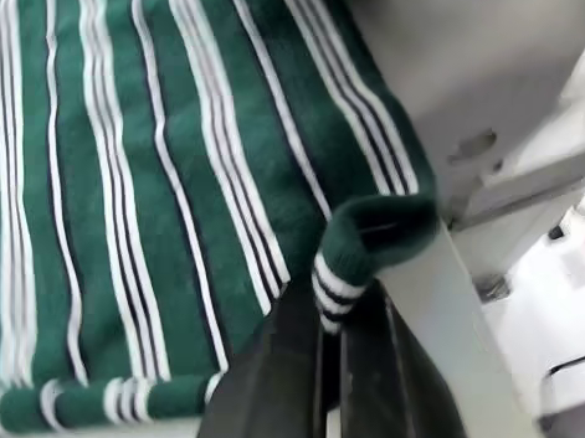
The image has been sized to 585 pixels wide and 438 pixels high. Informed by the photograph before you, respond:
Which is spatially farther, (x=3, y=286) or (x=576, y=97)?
(x=576, y=97)

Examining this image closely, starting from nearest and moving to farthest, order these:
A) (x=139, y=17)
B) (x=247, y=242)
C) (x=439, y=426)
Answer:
(x=439, y=426) → (x=247, y=242) → (x=139, y=17)

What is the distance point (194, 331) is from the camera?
93mm

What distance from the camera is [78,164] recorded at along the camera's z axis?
12.8 cm

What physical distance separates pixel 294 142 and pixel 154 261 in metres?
0.051

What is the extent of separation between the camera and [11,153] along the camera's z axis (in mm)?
136

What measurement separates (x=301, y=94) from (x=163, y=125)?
0.045 meters

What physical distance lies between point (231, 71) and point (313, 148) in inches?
1.54

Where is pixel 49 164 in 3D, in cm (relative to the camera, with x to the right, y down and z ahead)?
(-7.9, -1.8, 13.2)

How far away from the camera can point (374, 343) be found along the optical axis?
63 mm

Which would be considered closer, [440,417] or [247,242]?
[440,417]

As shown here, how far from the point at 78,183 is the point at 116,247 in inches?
1.11

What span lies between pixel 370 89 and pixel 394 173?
1.05 inches

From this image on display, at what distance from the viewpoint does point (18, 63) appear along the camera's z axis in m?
0.150

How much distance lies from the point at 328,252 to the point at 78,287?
8.5 centimetres

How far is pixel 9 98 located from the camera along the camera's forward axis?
0.478 ft

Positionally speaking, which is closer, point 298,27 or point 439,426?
point 439,426

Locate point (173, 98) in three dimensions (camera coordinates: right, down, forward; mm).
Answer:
(-37, -38, 124)

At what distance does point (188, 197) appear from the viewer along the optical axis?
0.113 m

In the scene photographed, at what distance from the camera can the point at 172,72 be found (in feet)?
0.415

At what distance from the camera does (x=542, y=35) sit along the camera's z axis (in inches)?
5.37

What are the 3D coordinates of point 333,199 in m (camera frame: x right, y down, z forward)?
(0.011, -0.005, 0.100)

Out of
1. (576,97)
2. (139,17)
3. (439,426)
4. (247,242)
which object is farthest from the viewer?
(576,97)
